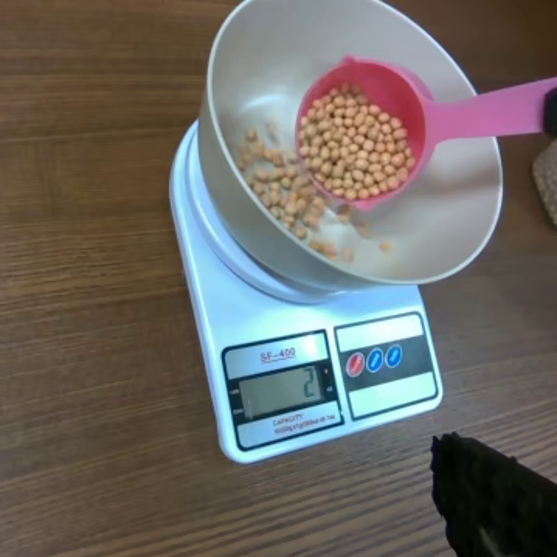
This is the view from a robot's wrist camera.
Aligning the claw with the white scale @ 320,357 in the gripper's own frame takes 62 millimeters right and 94 millimeters down.
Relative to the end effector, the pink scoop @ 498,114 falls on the right.
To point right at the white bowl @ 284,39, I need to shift 41 millimeters right and 70 millimeters up.
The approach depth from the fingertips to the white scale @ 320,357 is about 169 millimeters.
